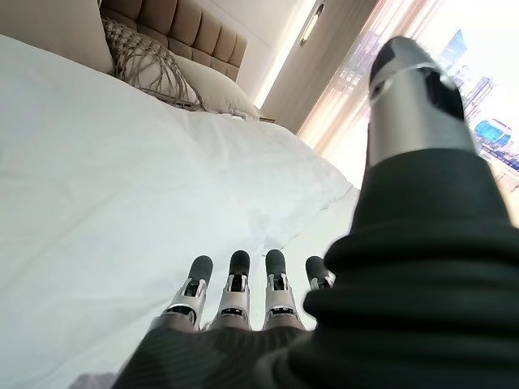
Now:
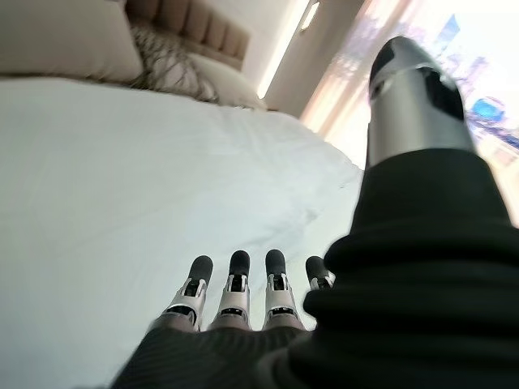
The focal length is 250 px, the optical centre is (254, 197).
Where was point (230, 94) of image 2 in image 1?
[218, 100]
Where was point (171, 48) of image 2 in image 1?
[150, 46]
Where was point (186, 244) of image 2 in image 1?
[25, 302]
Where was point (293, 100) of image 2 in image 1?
[292, 113]
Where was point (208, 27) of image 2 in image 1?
[199, 30]
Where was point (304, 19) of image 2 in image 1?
[304, 30]
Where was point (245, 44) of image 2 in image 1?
[241, 51]
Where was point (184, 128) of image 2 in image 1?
[120, 130]
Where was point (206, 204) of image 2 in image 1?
[98, 234]
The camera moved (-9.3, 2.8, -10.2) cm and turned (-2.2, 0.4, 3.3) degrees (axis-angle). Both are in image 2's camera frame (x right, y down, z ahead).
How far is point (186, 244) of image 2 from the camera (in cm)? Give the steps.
Same point in image 1: (25, 302)
Lens distortion: small
Without the rotation = (25, 302) rotated by (2.2, -0.4, -3.3) degrees = (32, 304)
Parallax in x = 32 − 186 = -154 px
Pixels from centre = 32 − 254 = -222 px
Depth = (focal length × move right − pixels from centre × move ahead) / parallax = (250 × (-9.3) − (-222) × (-10.2)) / (-154) = (-2325 − 2264.4) / (-154) = -4589.4 / (-154) = 29.8 cm
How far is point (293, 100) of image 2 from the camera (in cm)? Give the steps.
Same point in image 1: (292, 113)
Lens distortion: small
Without the rotation = (292, 113) rotated by (2.2, -0.4, -3.3) degrees = (285, 100)
Parallax in x = 285 − 293 = -8 px, too small to triangulate
Estimated depth ≈ 270.6 cm
